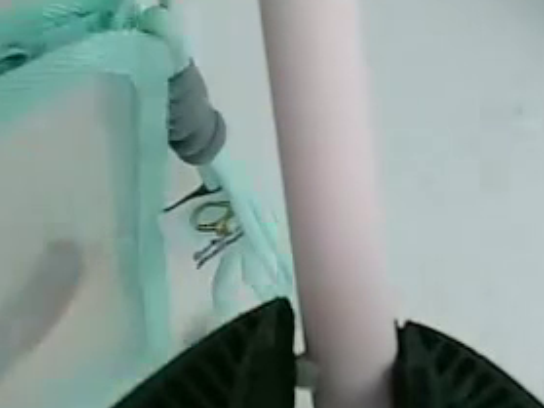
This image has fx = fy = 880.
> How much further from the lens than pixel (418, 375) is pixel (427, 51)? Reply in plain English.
0.318 meters behind.
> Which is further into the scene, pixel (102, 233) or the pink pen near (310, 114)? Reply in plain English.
It's pixel (102, 233).
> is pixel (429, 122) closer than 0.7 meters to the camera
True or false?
true
